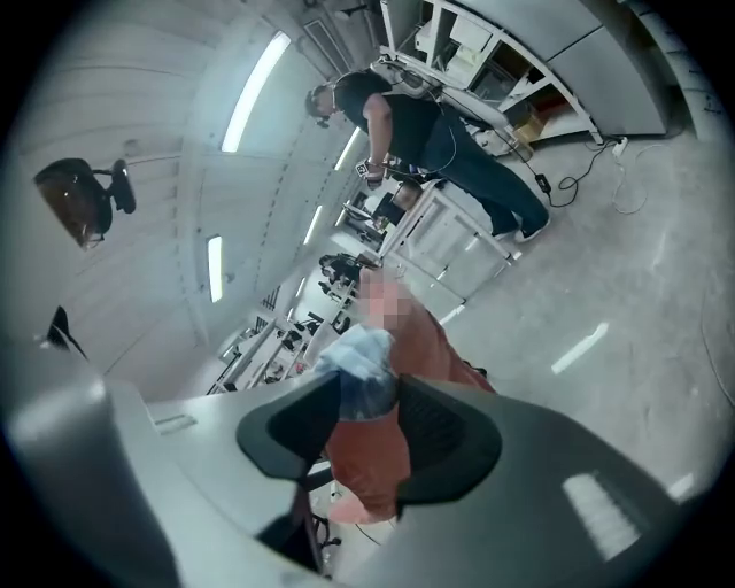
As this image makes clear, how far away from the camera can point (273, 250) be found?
12.902 ft

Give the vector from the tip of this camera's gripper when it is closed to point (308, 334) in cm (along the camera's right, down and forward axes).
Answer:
(-143.3, 100.2, 357.5)

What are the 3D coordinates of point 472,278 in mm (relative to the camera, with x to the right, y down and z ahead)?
(877, -81, 1397)

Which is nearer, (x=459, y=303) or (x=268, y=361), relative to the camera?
(x=459, y=303)

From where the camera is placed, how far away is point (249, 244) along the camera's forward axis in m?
2.888

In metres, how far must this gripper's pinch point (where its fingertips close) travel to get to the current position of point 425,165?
1.102

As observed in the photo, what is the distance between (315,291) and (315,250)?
3.875ft

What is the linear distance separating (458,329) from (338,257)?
8.697 ft

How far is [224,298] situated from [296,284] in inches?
77.27

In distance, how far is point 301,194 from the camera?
11.696 feet

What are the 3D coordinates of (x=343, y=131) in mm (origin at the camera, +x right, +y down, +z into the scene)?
(-660, -3604, 3160)

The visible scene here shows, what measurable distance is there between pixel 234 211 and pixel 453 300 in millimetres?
3114

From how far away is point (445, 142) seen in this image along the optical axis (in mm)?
689

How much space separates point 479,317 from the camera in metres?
1.102

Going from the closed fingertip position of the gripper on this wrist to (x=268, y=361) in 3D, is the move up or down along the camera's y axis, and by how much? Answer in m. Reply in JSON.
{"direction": "down", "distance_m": 1.364}

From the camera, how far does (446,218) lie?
1.048 m

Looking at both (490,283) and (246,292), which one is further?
(246,292)

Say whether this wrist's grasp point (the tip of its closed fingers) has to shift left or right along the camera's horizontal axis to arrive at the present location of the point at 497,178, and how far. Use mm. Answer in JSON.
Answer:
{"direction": "right", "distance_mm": 689}

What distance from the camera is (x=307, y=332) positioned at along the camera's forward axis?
368.5 cm

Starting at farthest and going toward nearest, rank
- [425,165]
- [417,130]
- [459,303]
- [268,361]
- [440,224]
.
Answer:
[268,361]
[459,303]
[440,224]
[425,165]
[417,130]

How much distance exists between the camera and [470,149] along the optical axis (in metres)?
0.680

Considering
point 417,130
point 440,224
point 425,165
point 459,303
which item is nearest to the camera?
point 417,130

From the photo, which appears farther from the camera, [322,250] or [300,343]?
[322,250]

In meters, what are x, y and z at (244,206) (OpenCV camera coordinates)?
(-2.003, -1.274, 2.189)

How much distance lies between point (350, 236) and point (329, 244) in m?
0.687

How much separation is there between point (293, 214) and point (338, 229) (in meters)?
1.474

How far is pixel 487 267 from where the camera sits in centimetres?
128.2
